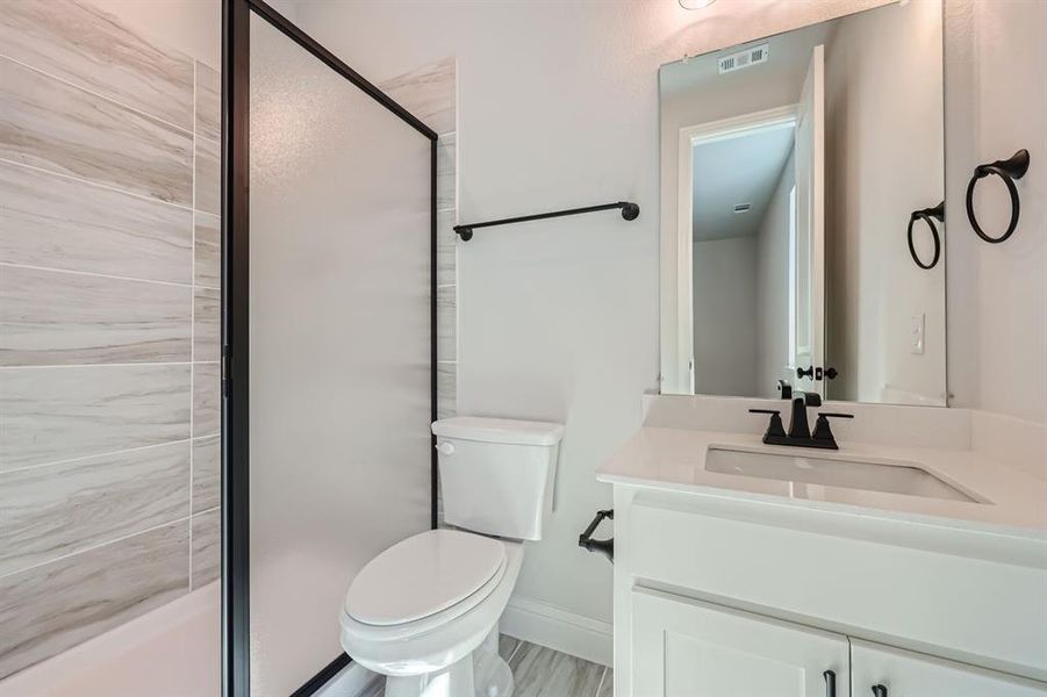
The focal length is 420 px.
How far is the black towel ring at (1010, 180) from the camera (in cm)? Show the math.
Opposite edges: (1018, 150), (1001, 243)
True size ≈ 18.4 cm
Apparent size = √((1018 - 1001)² + (243 - 150)²) = 95 px
Depth = focal length · true size / apparent size = 420 · 18.4 / 95 = 81.3 cm
